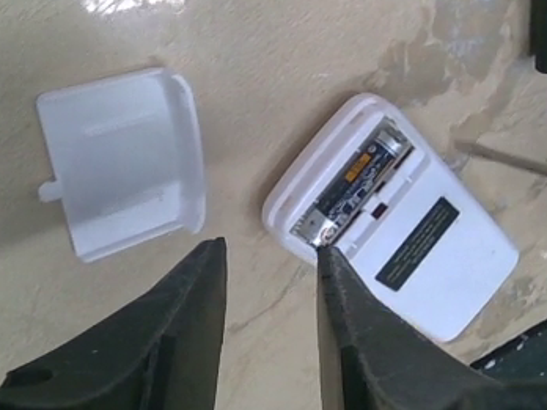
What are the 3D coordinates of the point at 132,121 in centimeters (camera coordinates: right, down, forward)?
(-3.5, -2.1, 15.2)

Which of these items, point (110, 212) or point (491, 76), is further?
point (491, 76)

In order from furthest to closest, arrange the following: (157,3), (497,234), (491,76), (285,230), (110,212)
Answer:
(497,234) > (491,76) > (285,230) > (110,212) > (157,3)

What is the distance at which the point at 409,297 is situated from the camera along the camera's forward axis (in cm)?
23.3

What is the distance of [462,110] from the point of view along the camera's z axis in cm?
22.0

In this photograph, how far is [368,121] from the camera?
18.7 cm

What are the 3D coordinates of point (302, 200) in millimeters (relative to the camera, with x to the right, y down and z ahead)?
(9, -2, 186)

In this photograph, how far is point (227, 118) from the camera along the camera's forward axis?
0.17m

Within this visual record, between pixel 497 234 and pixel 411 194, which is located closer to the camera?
pixel 411 194

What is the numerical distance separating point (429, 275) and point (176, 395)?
16.2 centimetres

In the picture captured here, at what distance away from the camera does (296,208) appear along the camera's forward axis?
18.7 centimetres

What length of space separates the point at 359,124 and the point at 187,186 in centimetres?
5.6

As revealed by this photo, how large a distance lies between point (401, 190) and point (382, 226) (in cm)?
1.4

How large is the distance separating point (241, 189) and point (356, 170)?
3.6 centimetres

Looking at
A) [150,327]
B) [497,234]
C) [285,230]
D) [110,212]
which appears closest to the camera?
[150,327]

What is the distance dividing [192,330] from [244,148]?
87 mm

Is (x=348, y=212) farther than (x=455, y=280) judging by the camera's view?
No

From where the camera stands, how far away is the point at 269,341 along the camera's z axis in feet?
0.76

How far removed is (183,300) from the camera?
0.343ft

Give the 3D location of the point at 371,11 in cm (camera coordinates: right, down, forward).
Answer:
(2.9, -5.7, 17.5)

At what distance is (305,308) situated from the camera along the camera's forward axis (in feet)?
0.76

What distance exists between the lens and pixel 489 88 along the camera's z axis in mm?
221

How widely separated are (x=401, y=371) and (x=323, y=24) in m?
0.12
